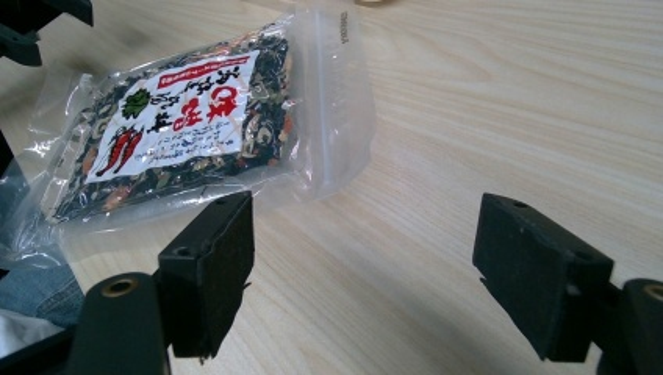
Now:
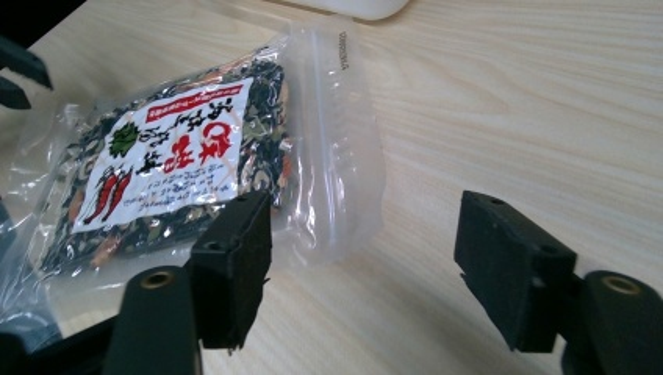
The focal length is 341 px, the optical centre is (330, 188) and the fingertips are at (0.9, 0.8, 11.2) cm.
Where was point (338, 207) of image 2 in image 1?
[332, 155]
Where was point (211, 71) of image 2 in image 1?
[221, 44]
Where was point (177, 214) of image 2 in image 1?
[185, 165]
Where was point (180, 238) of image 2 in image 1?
[187, 184]
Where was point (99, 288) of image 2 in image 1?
[109, 231]
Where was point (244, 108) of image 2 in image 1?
[250, 75]
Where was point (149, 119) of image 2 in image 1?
[160, 86]
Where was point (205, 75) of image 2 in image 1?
[214, 48]
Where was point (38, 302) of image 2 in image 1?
[51, 244]
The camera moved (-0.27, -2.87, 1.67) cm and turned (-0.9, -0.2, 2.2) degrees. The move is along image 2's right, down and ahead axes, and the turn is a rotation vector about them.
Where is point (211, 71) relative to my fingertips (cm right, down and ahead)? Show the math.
Same point in image 1: (221, 44)
Lens distortion: small
With the camera's turn undone = (221, 44) rotated by (0.9, 0.2, -2.2) degrees = (216, 42)
Parallax in y = 42 - 71 = -29 px
Pixels from centre = 42 - 188 = -146 px
Depth = (focal length * move down - pixels from centre * move ahead) / parallax = (341 * (-2.87) - (-146) * 1.67) / (-29) = (-978.67 - (-243.82)) / (-29) = -734.85 / (-29) = 25.3 cm
Right of the camera = (x - centre x) * depth / focal length = (211 - 330) * 25.3 / 341 = -8.8 cm
Down from the camera = (y - centre y) * depth / focal length = (71 - 188) * 25.3 / 341 = -8.7 cm
Offset = (right, down, depth) - fingertips = (-8.8, -8.7, 25.3) - (0.9, 0.8, 11.2) = (-9.7, -9.5, 14.1) cm
Would closing now pinch that exact spot? no
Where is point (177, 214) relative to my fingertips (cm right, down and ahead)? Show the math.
Same point in image 1: (185, 165)
Lens distortion: small
With the camera's turn undone = (185, 165) rotated by (0.9, 0.2, -2.2) degrees = (185, 165)
Parallax in y = 165 - 214 = -49 px
Pixels from centre = 165 - 188 = -23 px
Depth = (focal length * move down - pixels from centre * move ahead) / parallax = (341 * (-2.87) - (-23) * 1.67) / (-49) = (-978.67 - (-38.41)) / (-49) = -940.26 / (-49) = 19.2 cm
Right of the camera = (x - centre x) * depth / focal length = (177 - 330) * 19.2 / 341 = -8.6 cm
Down from the camera = (y - centre y) * depth / focal length = (214 - 188) * 19.2 / 341 = 1.5 cm
Offset = (right, down, depth) - fingertips = (-8.6, 1.5, 19.2) - (0.9, 0.8, 11.2) = (-9.5, 0.7, 8.0) cm
Would closing now pinch that exact spot? no
